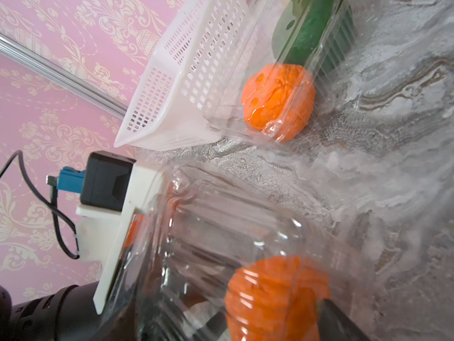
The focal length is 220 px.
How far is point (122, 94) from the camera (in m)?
0.822
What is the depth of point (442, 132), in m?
0.135
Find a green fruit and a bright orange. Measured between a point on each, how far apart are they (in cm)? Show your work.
Green fruit: pixel (296, 53), depth: about 19.6 cm
Bright orange: pixel (280, 82), depth: about 18.9 cm
Difference in the image plane: about 3.1 cm
Depth difference = 19.6 - 18.9 = 0.7 cm
Straight-line distance = sqrt(difference in the image plane^2 + depth difference^2) = sqrt(3.1^2 + 0.7^2) = 3.2 cm
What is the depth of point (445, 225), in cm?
12.0
